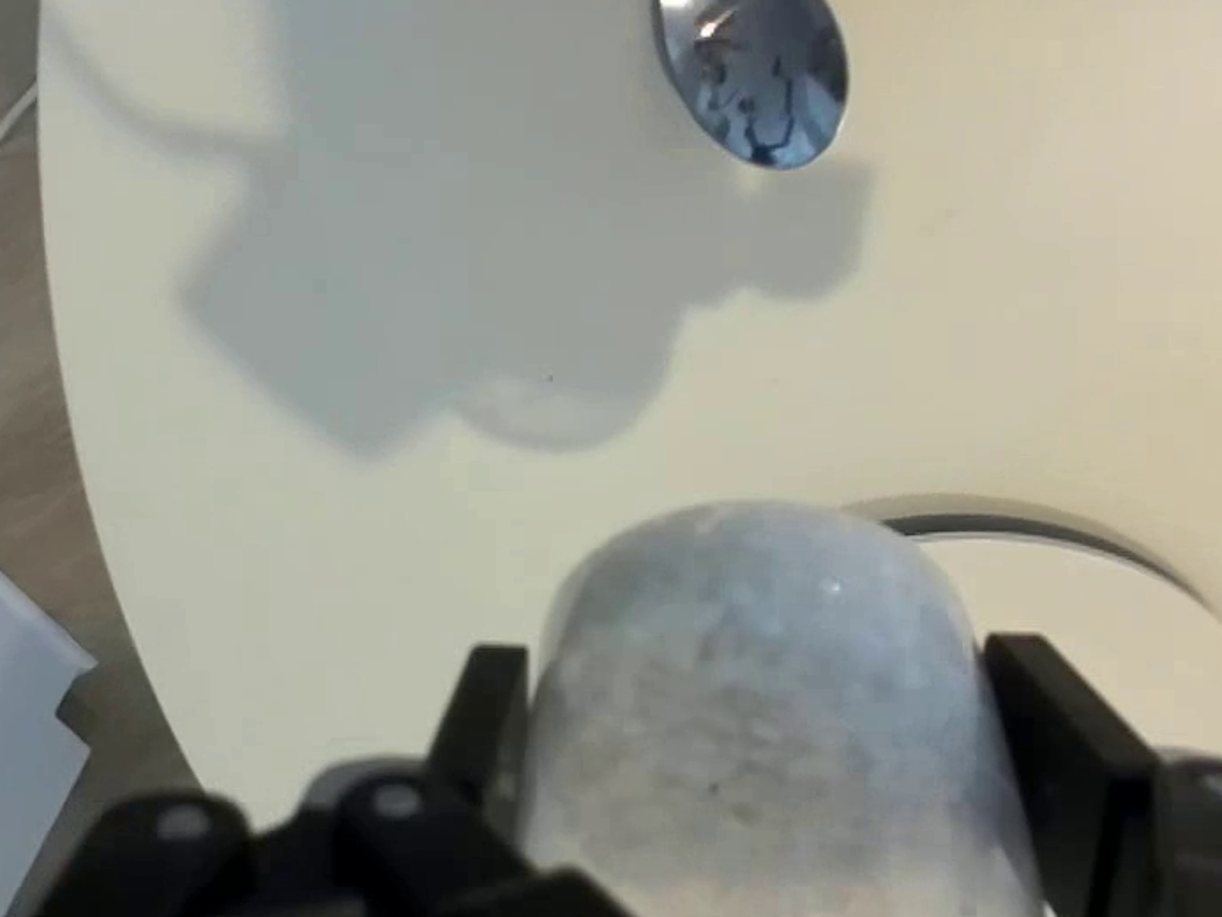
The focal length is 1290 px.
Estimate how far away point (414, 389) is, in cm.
39.9
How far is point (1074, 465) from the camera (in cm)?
38.2
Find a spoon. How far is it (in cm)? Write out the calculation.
Location: (744, 20)
Edges: (662, 55), (837, 30)
Size in the image = √((837 - 662)² + (55 - 30)²) = 177 px
Physical size ≈ 4.1 cm
Distance from the camera = focal length × physical size / size in the image = 1290 × 4.1 / 177 = 29.9 cm
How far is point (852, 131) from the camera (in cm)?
33.0
